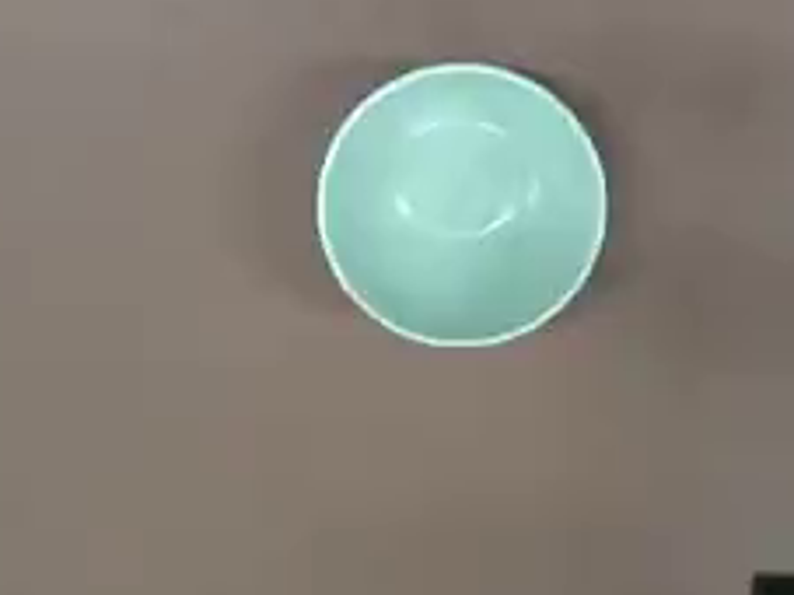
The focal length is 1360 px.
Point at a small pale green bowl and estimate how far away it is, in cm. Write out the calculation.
Pixel: (466, 190)
Edges: (320, 204), (606, 204)
Size in pixels = 606 − 320 = 286 px
Real size ≈ 12.2 cm
Distance = focal length × real size / size in pixels = 1360 × 12.2 / 286 = 58.0 cm
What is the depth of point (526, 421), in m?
0.633
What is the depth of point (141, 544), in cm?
64.4
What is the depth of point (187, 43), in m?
0.608
